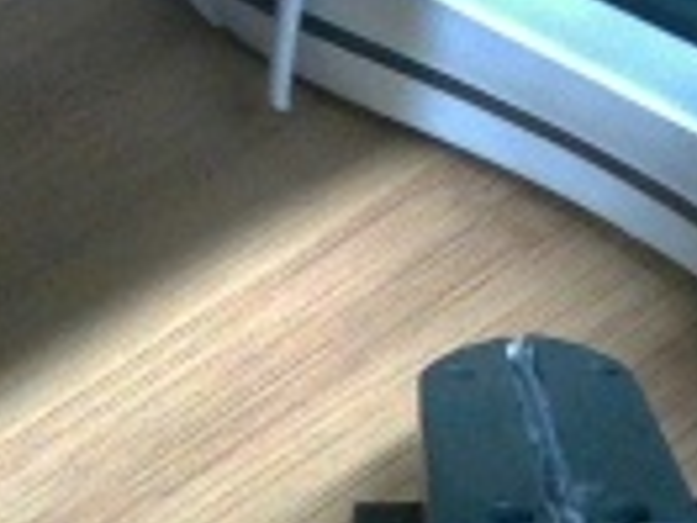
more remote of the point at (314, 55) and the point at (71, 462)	point at (314, 55)
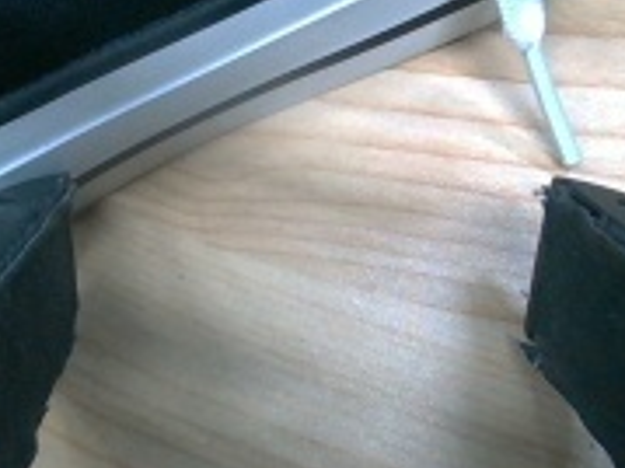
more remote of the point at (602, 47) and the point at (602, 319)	point at (602, 47)
